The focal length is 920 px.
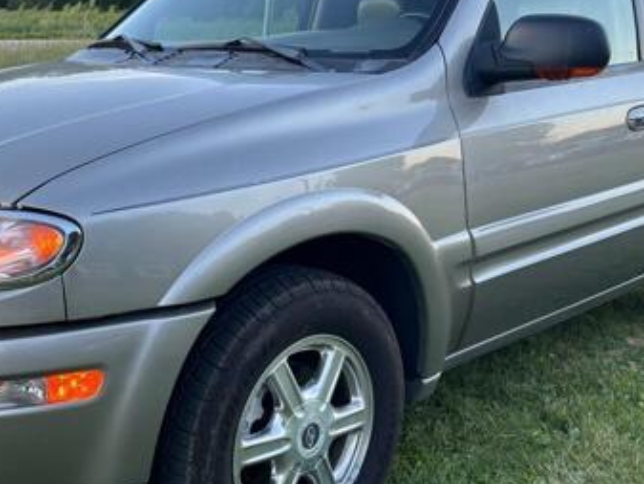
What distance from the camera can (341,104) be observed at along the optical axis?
234 centimetres

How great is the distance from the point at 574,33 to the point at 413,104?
1.62 feet

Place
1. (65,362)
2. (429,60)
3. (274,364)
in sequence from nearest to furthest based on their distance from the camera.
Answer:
(65,362)
(274,364)
(429,60)

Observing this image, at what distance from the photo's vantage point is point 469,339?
2.83m

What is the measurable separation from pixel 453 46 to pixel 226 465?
1338mm

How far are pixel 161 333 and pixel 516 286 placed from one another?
138 cm

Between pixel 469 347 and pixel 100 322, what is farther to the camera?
pixel 469 347

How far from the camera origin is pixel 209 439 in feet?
6.64

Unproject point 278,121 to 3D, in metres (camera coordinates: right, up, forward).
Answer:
(-0.11, 0.29, 2.20)

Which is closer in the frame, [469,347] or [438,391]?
[469,347]

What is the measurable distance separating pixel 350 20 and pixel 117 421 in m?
1.58

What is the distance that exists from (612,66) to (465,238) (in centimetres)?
106

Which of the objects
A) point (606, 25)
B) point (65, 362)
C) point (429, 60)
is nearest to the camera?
point (65, 362)

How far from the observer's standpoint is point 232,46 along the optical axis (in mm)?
2907

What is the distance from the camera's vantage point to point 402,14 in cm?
279

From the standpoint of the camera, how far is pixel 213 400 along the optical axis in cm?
201

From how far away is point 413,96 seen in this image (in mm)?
2494

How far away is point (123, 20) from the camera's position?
11.9 ft

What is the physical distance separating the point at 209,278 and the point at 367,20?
4.08ft

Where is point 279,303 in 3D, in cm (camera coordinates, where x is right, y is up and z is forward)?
(-10, -14, 214)

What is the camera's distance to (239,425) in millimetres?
2117

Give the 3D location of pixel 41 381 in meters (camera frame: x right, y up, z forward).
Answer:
(-0.55, -0.28, 1.78)

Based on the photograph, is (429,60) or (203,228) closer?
(203,228)
